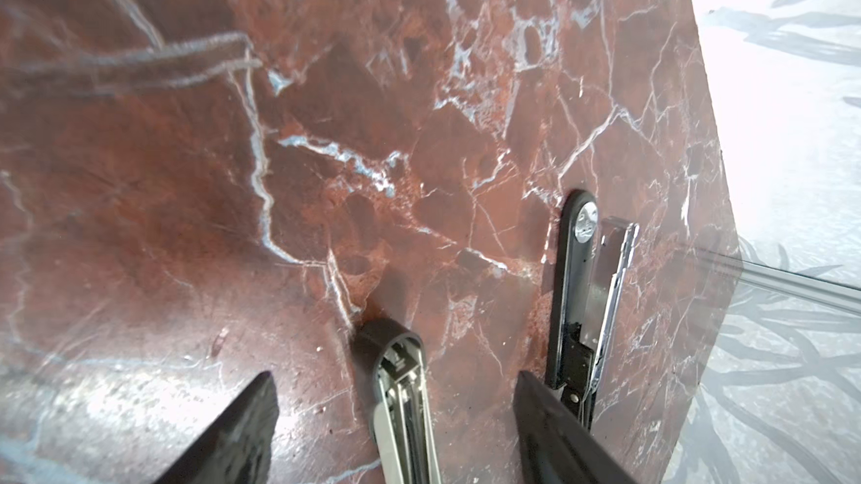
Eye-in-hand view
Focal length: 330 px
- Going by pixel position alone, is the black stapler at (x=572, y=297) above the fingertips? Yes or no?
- yes
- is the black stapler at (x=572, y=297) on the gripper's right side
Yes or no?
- yes
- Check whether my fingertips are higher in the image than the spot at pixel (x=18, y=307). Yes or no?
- no
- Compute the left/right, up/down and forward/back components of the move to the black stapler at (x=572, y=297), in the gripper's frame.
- right 14.2 centimeters, down 9.0 centimeters and forward 13.6 centimeters
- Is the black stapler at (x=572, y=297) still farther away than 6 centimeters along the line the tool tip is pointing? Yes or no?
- yes
